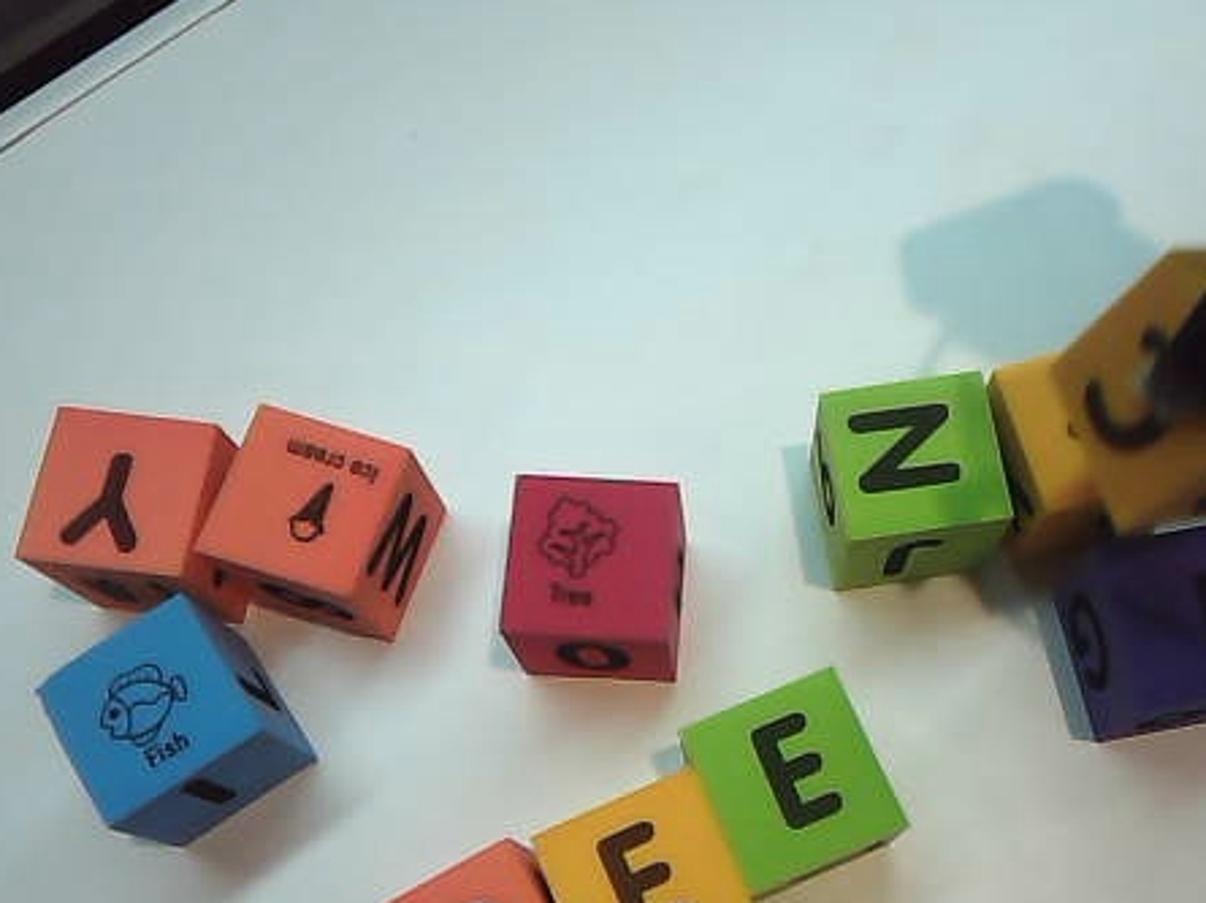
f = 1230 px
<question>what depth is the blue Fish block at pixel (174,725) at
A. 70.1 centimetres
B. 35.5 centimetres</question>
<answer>B</answer>
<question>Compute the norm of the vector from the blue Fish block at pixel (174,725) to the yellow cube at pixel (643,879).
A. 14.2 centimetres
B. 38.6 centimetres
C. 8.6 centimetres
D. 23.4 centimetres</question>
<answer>A</answer>
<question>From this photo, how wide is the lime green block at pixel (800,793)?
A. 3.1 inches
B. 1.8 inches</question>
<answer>B</answer>
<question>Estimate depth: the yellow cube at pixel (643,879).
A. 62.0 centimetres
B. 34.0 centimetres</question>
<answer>B</answer>
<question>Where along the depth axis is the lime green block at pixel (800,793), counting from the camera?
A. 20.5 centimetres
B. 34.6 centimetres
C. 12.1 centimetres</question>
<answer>B</answer>
